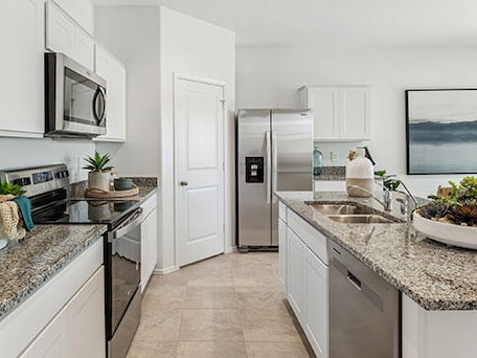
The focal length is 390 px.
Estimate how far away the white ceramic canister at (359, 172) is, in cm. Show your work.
Edge pixels: (359, 146), (359, 197)
Physical size ≈ 36.7 cm
Apparent size = 197 − 146 = 51 px
Depth = focal length × physical size ÷ apparent size = 390 × 36.7 ÷ 51 = 280.6 cm
